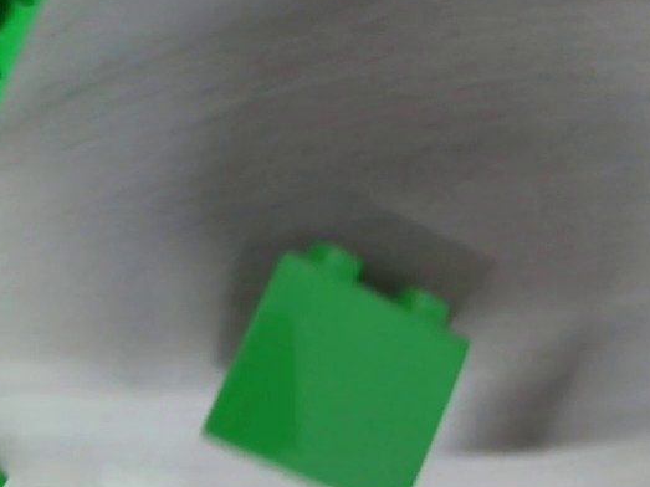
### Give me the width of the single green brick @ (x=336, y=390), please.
Around 1.2 in

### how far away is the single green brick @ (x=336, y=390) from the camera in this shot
Around 2.8 in

